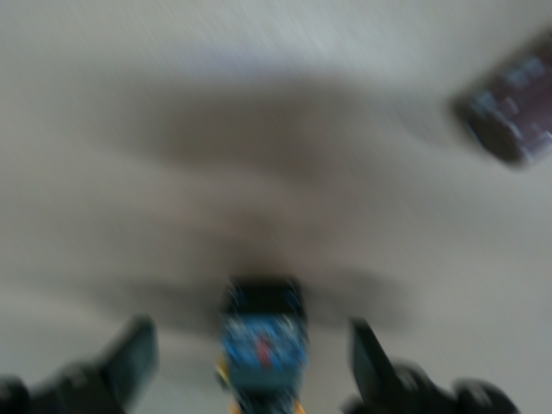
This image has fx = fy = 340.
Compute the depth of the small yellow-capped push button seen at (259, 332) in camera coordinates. Somewhere near 137 millimetres.
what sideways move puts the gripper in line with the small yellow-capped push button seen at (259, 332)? Best guess: 3 millimetres to the right.
